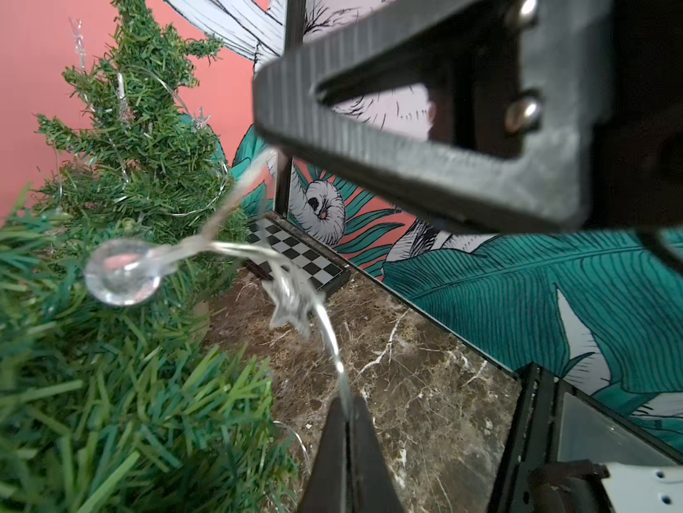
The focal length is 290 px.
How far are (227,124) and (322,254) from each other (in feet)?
1.157

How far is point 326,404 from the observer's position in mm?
431

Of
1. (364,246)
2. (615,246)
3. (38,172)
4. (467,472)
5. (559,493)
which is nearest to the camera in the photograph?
(559,493)

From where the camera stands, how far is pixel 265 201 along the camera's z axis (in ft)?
2.784

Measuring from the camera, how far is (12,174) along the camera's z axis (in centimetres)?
43.9

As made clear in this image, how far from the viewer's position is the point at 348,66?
66mm

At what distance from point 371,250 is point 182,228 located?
475mm

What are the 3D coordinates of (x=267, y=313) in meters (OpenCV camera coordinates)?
(-0.137, 0.099, 0.543)

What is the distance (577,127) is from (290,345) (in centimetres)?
49.2

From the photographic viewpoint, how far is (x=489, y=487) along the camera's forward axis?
38.5 cm

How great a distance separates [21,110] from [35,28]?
4.23 inches

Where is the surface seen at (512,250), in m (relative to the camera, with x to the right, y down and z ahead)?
(0.312, -0.011, 0.515)

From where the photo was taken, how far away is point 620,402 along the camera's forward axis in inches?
19.45

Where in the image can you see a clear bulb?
(122, 278)

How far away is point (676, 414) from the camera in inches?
17.72

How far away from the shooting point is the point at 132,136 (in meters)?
0.294

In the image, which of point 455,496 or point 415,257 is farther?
point 415,257

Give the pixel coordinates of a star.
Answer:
(295, 307)

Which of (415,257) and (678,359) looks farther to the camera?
(415,257)
